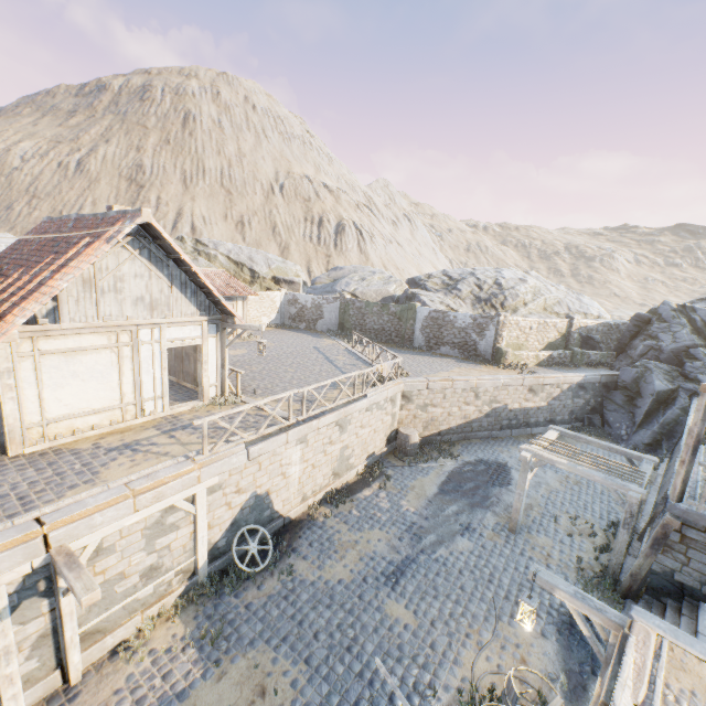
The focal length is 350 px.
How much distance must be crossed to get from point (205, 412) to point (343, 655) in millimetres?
7799

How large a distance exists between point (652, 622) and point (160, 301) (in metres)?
12.8

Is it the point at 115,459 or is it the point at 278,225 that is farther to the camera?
the point at 278,225

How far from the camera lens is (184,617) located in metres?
8.29

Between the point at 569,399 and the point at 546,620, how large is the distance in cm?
1498

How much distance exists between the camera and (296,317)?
30.9 m

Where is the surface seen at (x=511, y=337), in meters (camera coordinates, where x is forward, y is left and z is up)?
(22.67, -10.17, 1.03)

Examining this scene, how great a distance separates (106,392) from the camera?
32.3 ft

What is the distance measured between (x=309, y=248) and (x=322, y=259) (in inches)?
123

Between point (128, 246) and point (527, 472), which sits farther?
point (527, 472)

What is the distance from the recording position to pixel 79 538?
6.59 meters

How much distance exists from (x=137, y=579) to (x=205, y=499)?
2.02m

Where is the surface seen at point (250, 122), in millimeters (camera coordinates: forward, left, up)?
(73438, 21228, 47849)

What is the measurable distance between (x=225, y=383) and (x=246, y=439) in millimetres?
3695

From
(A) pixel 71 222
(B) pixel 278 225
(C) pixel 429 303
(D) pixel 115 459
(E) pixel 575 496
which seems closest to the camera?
(D) pixel 115 459

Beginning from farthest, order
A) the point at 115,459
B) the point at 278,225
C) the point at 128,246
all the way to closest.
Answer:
the point at 278,225 → the point at 128,246 → the point at 115,459

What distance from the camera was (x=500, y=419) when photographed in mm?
19469

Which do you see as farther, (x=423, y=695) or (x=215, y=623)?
(x=215, y=623)

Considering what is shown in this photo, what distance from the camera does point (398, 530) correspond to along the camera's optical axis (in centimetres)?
1171

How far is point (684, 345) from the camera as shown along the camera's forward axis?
19.9 metres

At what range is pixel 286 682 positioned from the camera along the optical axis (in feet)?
23.4

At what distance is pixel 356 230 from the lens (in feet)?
199

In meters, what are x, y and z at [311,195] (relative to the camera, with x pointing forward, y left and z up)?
(64.75, 7.59, 28.83)
